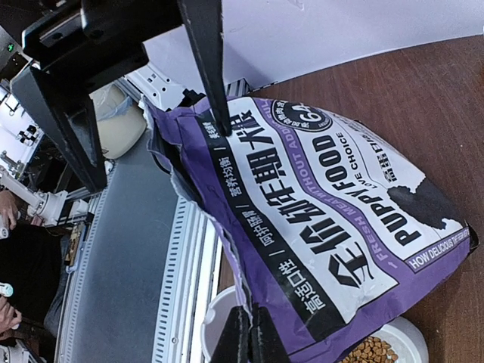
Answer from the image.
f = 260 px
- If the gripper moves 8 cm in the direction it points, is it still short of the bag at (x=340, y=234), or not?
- No
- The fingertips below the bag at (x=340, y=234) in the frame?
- Yes
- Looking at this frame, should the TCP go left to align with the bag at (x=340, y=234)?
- No
